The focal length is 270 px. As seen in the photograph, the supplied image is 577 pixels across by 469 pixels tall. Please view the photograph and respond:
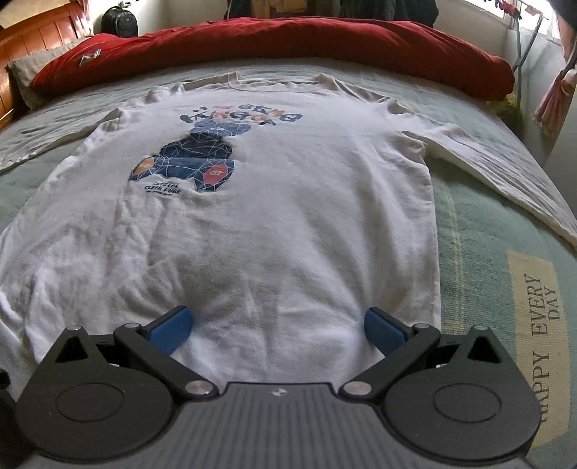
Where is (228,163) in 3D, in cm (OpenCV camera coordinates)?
(-4.3, -7.1, 21.6)

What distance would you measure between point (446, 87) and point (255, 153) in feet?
1.997

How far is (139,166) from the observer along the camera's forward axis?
223 millimetres

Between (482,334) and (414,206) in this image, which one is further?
(414,206)

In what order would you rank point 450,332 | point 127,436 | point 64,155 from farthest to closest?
point 64,155, point 450,332, point 127,436

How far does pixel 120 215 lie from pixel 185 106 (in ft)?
0.726

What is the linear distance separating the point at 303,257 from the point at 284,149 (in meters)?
0.117

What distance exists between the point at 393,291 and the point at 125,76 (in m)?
0.899

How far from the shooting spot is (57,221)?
7.29 inches

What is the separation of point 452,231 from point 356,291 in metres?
0.103

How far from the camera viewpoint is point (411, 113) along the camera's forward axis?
0.316m

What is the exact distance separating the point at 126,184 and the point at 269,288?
0.164 metres

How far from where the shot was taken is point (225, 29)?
0.533 m

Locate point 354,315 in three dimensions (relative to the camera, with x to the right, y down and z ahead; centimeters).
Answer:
(4.0, 3.6, 13.7)

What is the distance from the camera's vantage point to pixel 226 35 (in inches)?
20.57

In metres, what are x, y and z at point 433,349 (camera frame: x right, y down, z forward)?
(0.051, 0.033, 0.073)

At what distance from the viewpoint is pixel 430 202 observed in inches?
7.39

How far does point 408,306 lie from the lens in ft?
0.450

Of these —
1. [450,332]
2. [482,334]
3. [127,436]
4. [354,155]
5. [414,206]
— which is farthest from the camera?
[354,155]

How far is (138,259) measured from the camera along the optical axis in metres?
0.157

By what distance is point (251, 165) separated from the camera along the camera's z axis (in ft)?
0.702

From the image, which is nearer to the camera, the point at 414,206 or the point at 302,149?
the point at 414,206

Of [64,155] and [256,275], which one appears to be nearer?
[256,275]
